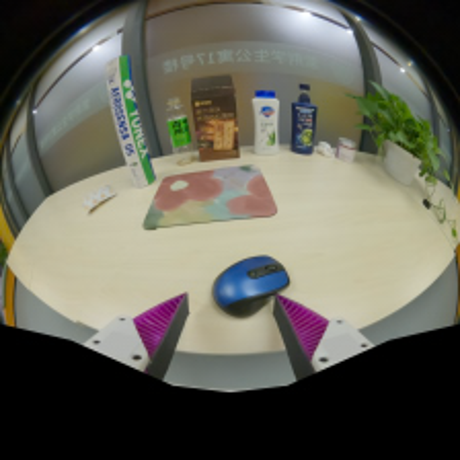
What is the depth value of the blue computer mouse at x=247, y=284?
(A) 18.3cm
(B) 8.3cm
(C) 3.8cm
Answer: A
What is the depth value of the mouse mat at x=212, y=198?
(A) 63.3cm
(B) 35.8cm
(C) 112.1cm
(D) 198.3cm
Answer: B
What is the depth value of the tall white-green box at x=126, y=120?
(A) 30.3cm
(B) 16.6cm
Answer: A
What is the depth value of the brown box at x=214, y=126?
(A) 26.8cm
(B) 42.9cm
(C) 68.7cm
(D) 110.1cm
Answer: B
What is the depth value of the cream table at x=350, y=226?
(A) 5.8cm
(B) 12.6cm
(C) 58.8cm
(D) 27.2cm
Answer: D
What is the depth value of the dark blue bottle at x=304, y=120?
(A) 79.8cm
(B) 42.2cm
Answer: B
